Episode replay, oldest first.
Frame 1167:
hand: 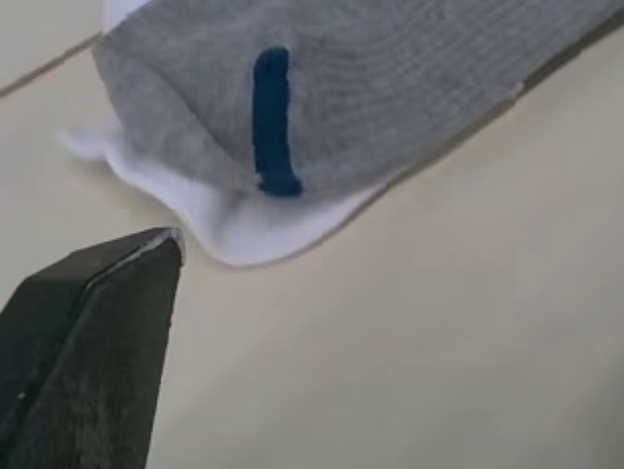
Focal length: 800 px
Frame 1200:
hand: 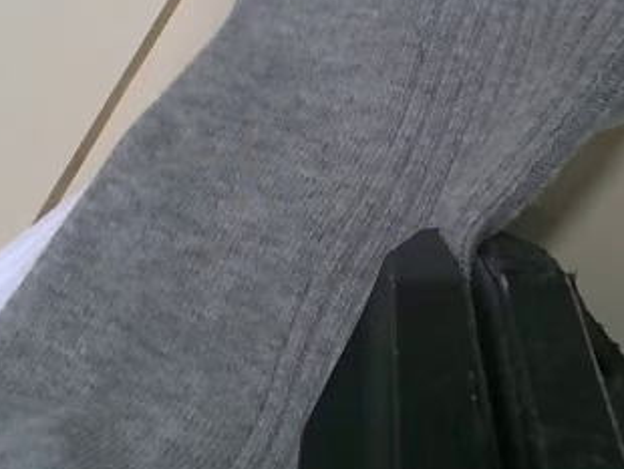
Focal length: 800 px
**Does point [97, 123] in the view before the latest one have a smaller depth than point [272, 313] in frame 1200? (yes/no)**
no

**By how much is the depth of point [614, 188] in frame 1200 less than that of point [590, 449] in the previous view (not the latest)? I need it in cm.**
3.1cm

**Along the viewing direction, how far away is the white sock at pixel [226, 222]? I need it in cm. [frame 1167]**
about 17.0cm

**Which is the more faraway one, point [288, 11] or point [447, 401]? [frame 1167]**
point [288, 11]

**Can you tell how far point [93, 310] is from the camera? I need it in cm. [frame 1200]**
about 10.9cm

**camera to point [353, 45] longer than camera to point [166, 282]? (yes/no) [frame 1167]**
yes

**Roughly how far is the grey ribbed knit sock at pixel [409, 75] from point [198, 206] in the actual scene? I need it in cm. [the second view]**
about 3.4cm

